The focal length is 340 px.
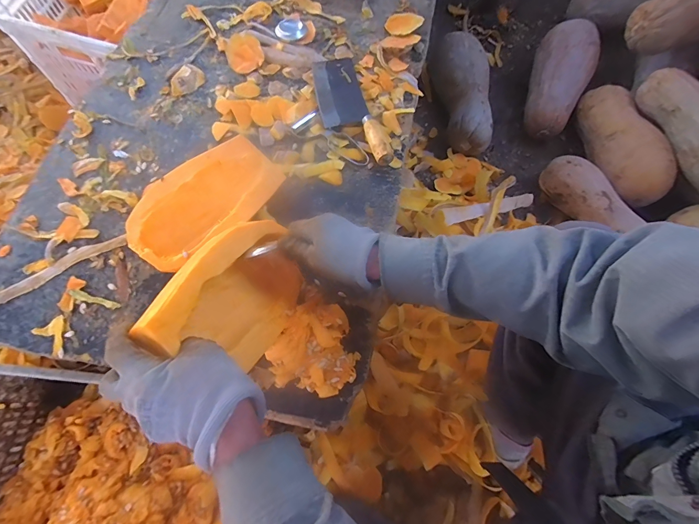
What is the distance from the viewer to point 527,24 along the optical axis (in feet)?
3.85

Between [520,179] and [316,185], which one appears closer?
[316,185]

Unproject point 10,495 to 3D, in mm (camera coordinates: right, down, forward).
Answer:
(-549, 378, 542)

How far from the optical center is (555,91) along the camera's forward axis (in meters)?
0.93

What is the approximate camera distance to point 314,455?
2.211ft

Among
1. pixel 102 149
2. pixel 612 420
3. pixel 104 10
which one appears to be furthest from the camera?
pixel 104 10

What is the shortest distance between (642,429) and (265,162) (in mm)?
579

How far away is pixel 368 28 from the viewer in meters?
0.70

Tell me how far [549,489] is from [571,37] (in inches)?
43.81

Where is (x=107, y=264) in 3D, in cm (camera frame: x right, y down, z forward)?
(-37.2, 0.4, 51.6)

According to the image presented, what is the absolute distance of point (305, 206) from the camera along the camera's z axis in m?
0.55

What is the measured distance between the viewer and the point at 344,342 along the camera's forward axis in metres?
0.48

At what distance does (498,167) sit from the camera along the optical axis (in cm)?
97.9

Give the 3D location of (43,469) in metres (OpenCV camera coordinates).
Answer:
(-0.497, 0.338, 0.545)

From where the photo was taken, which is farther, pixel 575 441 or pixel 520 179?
pixel 520 179

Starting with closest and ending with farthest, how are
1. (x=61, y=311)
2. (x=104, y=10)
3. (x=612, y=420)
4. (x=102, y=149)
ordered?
1. (x=612, y=420)
2. (x=61, y=311)
3. (x=102, y=149)
4. (x=104, y=10)

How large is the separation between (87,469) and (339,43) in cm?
86.7

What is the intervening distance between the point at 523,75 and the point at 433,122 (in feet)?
1.21

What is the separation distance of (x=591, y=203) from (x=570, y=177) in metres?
0.08

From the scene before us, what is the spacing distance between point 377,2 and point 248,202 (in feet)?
1.87

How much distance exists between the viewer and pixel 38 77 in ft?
3.12

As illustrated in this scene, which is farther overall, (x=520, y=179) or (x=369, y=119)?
(x=520, y=179)

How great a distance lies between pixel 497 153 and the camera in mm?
977
